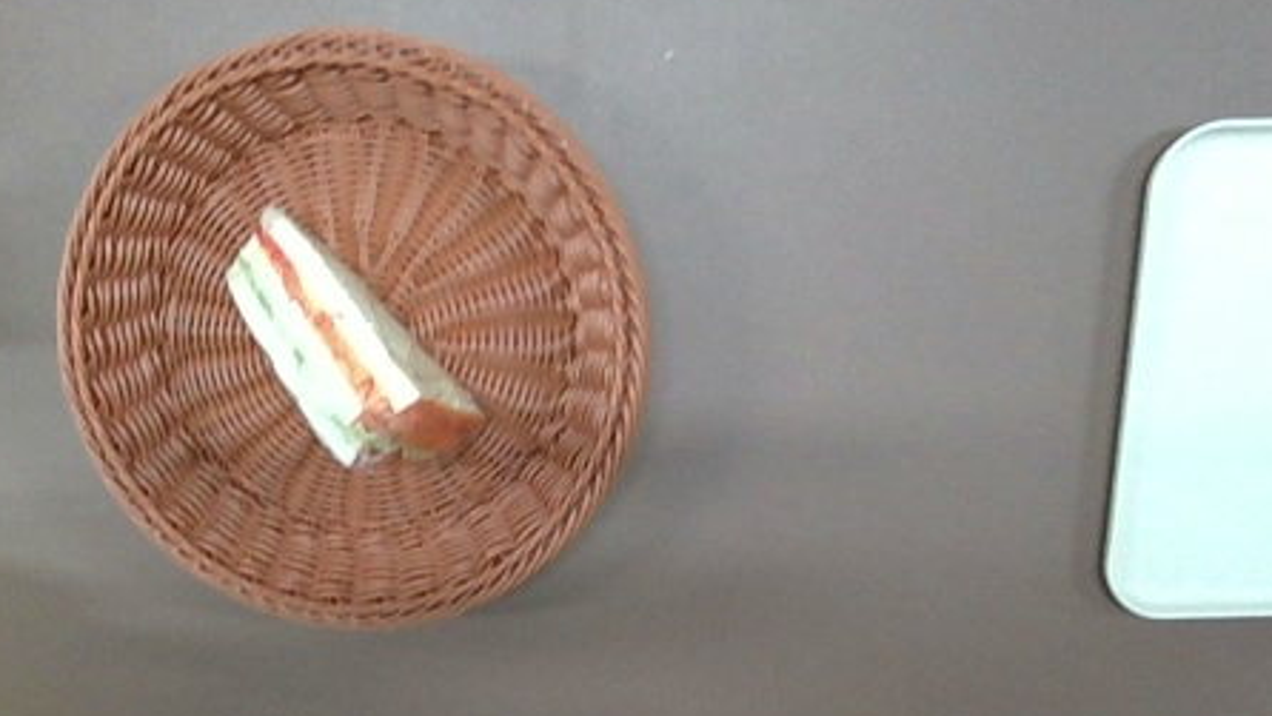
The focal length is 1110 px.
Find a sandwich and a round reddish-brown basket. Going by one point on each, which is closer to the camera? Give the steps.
Sandwich: at (349, 340), depth ≈ 49.8 cm
Round reddish-brown basket: at (526, 483), depth ≈ 59.2 cm
Compare the depths: 49.8 < 59.2
Answer: sandwich
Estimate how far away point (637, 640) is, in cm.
63.9
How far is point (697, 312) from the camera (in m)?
0.59
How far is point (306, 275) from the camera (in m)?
0.52
